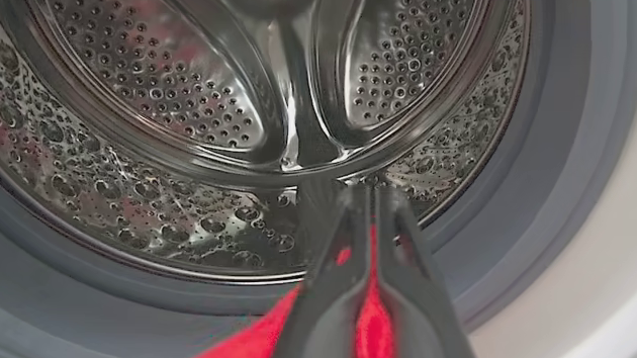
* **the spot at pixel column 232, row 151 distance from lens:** 62 centimeters
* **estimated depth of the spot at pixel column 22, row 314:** 25 centimeters
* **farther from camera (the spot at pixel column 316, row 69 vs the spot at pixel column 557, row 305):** the spot at pixel column 316, row 69
